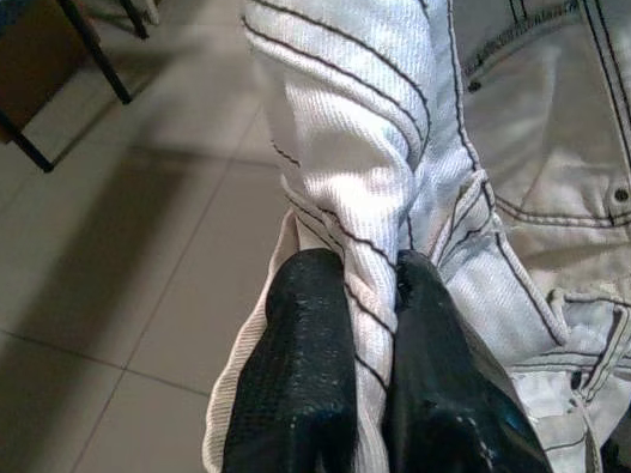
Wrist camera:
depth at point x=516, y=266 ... 12 centimeters
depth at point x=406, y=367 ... 6 centimeters
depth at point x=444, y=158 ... 10 centimeters
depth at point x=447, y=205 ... 11 centimeters
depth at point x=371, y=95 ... 8 centimeters
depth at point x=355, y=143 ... 7 centimeters
